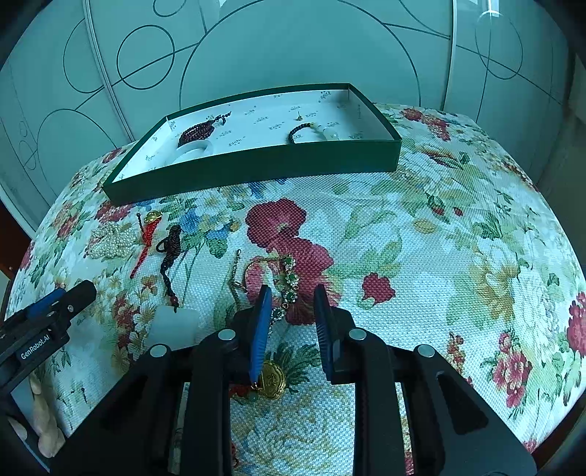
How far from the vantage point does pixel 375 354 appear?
2.57 inches

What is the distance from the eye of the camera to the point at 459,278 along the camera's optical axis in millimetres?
125

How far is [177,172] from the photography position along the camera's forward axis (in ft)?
0.628

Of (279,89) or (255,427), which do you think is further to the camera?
(279,89)

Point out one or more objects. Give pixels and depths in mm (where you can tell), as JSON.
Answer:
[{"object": "gold medallion", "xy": [273, 379], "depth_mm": 99}, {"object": "white bangle", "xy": [193, 150]}, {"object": "white block", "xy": [171, 323], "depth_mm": 123}, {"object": "black bead bracelet", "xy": [300, 132]}, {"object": "green box", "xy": [256, 168], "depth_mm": 196}]

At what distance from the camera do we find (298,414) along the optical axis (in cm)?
9.0

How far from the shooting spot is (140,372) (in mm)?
52

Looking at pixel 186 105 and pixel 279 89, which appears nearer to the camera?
pixel 279 89

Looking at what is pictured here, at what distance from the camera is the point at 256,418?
8.9 centimetres

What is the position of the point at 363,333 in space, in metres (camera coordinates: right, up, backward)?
(0.026, -0.036, -0.076)

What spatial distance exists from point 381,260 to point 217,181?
0.530 feet

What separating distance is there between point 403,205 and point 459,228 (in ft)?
0.178

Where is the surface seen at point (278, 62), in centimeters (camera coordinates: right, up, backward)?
(-2.6, 31.0, -31.6)

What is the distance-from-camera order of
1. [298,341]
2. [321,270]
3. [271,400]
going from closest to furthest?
[271,400] → [298,341] → [321,270]

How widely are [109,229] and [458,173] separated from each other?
39.9 centimetres

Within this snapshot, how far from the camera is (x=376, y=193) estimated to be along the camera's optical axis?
182mm

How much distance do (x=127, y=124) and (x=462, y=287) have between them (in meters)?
0.645

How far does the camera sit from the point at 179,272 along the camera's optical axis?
0.153 metres
